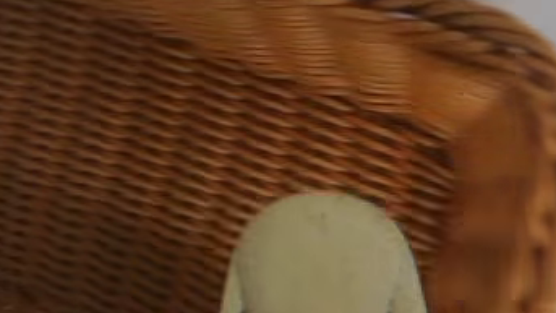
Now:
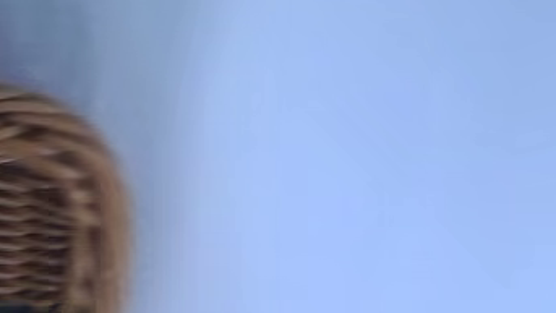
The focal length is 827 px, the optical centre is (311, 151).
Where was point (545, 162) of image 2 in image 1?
out of view
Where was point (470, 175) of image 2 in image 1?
out of view
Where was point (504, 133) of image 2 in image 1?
out of view
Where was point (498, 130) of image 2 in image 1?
out of view
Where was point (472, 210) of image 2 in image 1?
out of view
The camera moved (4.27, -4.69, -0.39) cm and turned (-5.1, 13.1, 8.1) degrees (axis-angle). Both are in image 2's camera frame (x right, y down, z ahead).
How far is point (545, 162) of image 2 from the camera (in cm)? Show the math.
Same point in image 1: out of view, so can't triangulate
Depth by eye ~ 29.0 cm
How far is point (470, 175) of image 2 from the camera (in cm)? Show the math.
Same point in image 1: out of view, so can't triangulate
Depth by eye ~ 28.9 cm
